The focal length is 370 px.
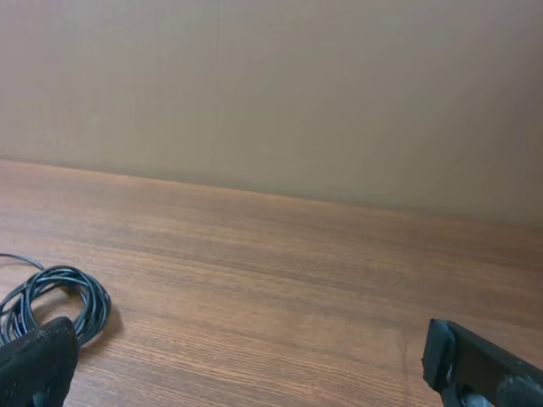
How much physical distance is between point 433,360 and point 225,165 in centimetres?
58.1

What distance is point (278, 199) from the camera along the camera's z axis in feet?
2.05

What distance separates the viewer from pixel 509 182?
58.2 centimetres

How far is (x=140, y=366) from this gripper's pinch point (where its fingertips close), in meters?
0.25

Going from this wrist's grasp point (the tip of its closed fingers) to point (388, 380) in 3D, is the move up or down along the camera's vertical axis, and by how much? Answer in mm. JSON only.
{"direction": "down", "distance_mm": 114}

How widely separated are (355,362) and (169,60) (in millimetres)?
521

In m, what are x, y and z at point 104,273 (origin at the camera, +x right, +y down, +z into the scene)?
(-0.191, 0.080, 0.411)

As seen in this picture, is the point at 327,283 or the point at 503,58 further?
the point at 503,58

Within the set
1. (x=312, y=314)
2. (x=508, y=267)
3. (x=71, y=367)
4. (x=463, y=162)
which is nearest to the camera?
(x=71, y=367)

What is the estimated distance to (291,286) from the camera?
41.4cm

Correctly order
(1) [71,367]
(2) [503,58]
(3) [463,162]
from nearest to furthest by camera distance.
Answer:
(1) [71,367] → (2) [503,58] → (3) [463,162]

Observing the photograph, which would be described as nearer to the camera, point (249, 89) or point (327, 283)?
point (327, 283)

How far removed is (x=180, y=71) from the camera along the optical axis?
1.966 feet

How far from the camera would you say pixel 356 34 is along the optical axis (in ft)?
1.75

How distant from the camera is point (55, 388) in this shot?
83 millimetres

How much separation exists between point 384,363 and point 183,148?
0.48 m

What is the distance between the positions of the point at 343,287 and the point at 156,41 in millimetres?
477

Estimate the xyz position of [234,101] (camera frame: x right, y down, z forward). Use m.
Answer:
(-0.061, -0.169, 0.603)

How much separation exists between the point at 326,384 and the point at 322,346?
40 millimetres

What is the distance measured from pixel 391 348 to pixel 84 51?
2.115 ft

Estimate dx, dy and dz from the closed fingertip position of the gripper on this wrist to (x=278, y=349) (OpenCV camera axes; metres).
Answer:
(0.010, 0.098, 0.237)

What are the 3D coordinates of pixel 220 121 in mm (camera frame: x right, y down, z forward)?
(-88, -139, 622)

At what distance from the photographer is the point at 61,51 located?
0.62 m

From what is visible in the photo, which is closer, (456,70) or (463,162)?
(456,70)

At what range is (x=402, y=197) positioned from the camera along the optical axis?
622 mm

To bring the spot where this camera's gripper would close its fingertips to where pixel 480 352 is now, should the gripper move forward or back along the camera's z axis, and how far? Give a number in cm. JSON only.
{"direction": "back", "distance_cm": 1.7}

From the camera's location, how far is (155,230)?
50.5cm
